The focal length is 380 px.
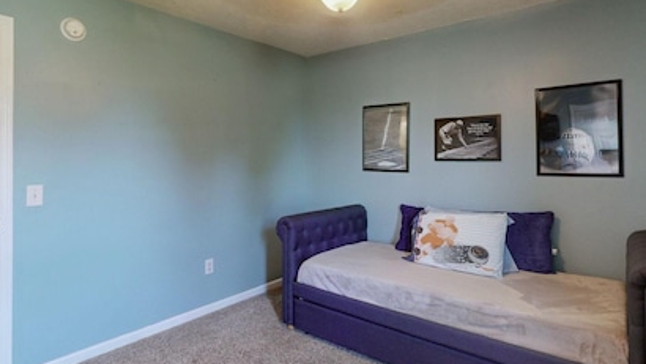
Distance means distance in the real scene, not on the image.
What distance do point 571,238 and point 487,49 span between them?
1450mm

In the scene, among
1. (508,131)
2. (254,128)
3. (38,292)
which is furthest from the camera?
(254,128)

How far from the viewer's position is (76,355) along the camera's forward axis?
95.2 inches

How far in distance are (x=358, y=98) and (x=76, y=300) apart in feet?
8.87

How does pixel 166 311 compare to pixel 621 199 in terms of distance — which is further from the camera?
pixel 166 311

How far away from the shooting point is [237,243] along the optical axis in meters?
3.40

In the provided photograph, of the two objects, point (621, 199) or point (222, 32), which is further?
point (222, 32)

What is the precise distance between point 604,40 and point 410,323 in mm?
2153

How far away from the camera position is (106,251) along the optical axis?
252 cm

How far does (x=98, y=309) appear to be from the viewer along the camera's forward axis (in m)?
2.51

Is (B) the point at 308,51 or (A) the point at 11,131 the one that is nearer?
(A) the point at 11,131

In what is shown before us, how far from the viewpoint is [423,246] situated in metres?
2.76

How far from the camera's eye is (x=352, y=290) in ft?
8.45

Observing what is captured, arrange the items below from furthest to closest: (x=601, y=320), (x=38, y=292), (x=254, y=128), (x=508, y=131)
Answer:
(x=254, y=128), (x=508, y=131), (x=38, y=292), (x=601, y=320)

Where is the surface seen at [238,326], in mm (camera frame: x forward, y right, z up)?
(2941, -644, -1083)

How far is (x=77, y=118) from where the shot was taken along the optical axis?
7.58 ft

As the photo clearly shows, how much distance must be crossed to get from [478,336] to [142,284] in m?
2.21

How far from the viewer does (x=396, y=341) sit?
2382mm

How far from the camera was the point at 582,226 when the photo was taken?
257 cm

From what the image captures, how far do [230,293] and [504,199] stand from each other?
93.2 inches

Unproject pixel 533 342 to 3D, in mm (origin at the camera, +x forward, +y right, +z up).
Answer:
(1940, 1016, -770)

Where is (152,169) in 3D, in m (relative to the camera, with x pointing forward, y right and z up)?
(2.73, -1.25, 0.10)

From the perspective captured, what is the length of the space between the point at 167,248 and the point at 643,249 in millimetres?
2878
